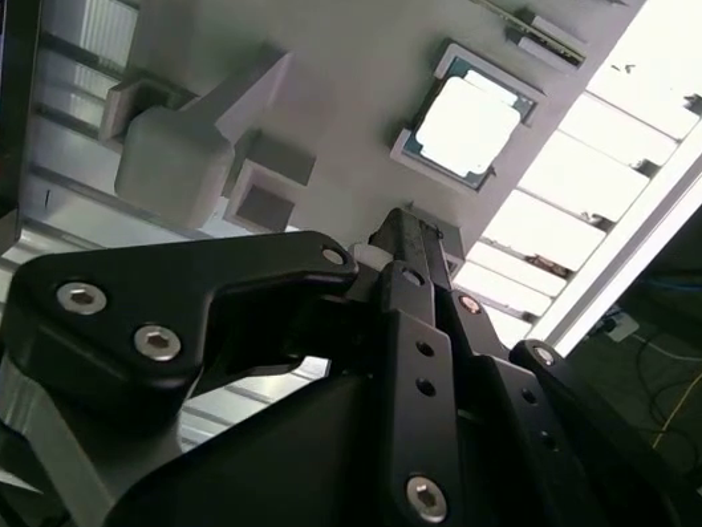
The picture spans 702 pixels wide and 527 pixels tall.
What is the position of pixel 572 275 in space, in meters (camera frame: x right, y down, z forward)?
(0.143, 0.008, 0.333)

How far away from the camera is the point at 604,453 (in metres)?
0.095

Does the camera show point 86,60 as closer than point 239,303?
No

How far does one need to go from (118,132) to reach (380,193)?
141mm

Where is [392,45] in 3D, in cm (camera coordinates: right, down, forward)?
(2.1, -10.9, 26.2)

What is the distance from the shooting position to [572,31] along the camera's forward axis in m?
0.251

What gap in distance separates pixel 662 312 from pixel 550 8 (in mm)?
1265

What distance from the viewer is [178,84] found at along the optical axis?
28.2 cm

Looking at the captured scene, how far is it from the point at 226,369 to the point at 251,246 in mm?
24

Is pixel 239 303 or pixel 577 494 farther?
pixel 239 303

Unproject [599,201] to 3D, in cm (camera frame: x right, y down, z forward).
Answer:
(14.6, -3.7, 30.3)

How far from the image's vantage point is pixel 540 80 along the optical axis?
26.4cm

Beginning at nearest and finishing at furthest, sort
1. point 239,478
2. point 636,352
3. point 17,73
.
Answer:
point 239,478
point 17,73
point 636,352

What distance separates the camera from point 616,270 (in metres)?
0.327

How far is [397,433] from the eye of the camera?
0.230 feet

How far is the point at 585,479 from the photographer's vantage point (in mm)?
77

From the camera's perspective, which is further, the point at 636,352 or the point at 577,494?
the point at 636,352

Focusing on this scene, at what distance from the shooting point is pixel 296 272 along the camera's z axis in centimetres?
10.3

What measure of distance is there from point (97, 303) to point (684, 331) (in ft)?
5.014

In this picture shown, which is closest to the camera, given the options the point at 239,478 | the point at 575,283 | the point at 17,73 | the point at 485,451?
the point at 239,478

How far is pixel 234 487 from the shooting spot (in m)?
0.062

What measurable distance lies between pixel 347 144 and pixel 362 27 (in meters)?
0.060

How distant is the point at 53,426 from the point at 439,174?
0.241m
